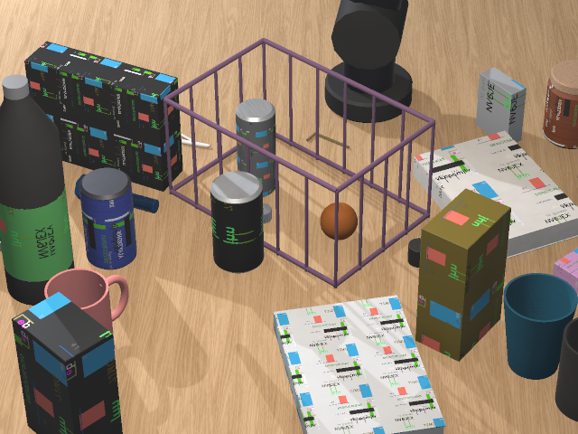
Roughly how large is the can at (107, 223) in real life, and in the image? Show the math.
True size ≈ 13.3 cm
Endpoints: (103, 168), (112, 269)
Size in the image = √((112 − 103)² + (269 − 168)²) = 101 px
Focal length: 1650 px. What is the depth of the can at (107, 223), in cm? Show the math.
Depth = focal length × true size / size in the image = 1650 × 13.3 / 101 = 217.3 cm
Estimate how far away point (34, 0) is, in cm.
266.6
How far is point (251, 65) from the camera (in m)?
2.512
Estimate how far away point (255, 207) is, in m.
2.072
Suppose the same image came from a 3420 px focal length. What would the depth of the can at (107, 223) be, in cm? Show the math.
Depth = focal length × true size / size in the image = 3420 × 13.3 / 101 = 450.4 cm
